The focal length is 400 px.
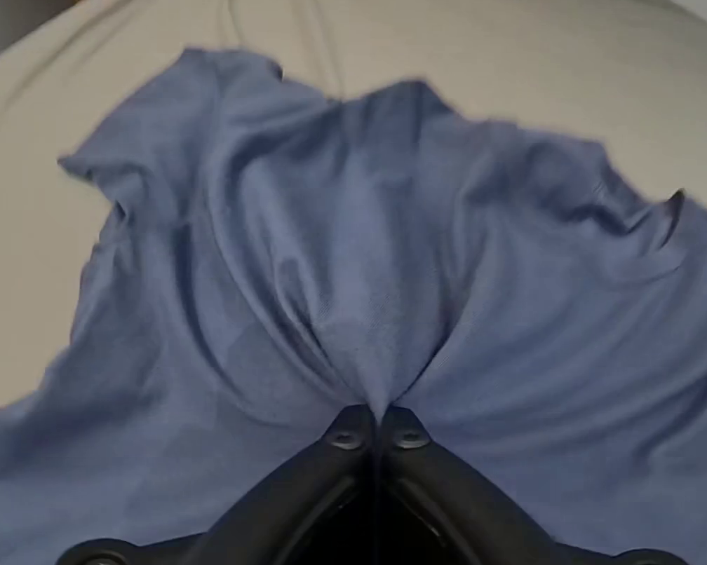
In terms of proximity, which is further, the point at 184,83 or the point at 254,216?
the point at 184,83

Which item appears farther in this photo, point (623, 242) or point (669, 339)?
point (623, 242)

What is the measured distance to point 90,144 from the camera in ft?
0.771

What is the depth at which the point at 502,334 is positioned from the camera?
17.4 centimetres

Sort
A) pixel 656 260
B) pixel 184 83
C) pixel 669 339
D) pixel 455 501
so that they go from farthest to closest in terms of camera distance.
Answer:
1. pixel 184 83
2. pixel 656 260
3. pixel 669 339
4. pixel 455 501

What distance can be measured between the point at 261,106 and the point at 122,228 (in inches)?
4.68

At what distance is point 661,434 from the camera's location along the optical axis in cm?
15.2

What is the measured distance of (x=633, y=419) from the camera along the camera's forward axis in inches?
6.19

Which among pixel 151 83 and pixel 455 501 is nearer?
pixel 455 501

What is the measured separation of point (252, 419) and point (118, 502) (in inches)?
2.93

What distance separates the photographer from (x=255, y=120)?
0.763 ft

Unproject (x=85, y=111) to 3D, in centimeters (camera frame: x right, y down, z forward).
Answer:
(-23.1, -13.6, 26.9)

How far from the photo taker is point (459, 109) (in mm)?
283

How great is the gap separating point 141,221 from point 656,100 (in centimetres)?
51.0

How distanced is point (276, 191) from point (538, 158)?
155mm

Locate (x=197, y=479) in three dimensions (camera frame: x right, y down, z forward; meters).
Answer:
(-0.065, 0.082, 0.146)

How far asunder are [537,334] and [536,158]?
110mm

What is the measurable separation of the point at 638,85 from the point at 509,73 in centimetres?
18.8

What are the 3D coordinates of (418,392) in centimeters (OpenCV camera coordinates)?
(2.7, 4.7, 16.4)

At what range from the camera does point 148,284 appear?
0.181 m

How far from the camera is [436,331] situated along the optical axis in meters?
0.176

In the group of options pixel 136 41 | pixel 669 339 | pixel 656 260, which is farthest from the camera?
pixel 136 41

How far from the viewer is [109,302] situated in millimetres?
173
